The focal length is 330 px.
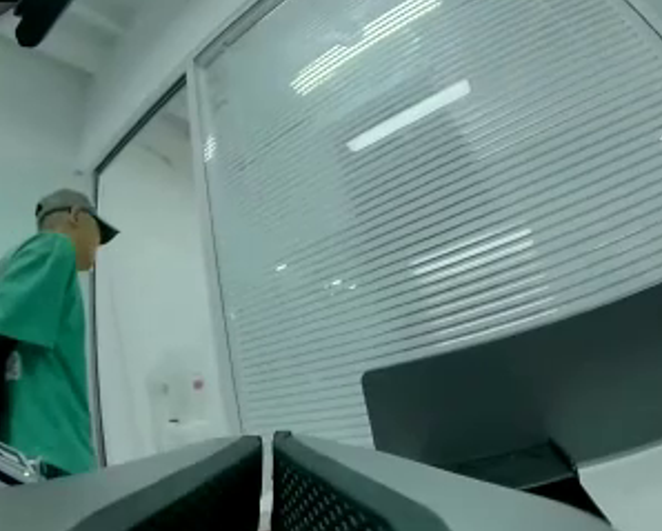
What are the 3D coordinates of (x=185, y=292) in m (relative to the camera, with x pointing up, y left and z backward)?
(-0.109, 0.580, -1.259)

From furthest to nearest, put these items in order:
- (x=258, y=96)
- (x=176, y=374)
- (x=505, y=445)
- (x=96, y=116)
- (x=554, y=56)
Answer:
(x=96, y=116), (x=176, y=374), (x=258, y=96), (x=554, y=56), (x=505, y=445)

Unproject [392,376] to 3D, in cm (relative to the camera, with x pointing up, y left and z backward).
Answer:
(-20.7, -11.8, -62.0)

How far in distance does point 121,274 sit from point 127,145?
2.265ft

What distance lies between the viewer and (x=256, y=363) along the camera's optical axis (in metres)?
0.823

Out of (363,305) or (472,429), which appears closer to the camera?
(472,429)

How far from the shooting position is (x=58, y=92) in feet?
5.108

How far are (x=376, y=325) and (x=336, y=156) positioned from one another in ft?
1.376

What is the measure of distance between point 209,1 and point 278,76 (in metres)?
0.763

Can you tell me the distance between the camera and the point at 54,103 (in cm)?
151.8

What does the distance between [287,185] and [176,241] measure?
0.710m

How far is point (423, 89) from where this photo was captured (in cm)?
73.5

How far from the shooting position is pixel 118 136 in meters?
1.422

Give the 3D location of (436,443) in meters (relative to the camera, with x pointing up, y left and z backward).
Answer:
(-0.313, -0.196, -0.562)

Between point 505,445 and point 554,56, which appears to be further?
point 554,56

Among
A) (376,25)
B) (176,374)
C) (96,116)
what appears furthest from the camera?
(96,116)

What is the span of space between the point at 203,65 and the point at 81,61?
4.374ft

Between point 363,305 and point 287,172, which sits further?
point 287,172

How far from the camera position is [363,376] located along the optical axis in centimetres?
64.8

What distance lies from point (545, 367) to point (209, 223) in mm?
913

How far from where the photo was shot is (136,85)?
1401 mm

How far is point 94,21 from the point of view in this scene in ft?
5.302

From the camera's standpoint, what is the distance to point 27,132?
134.1cm
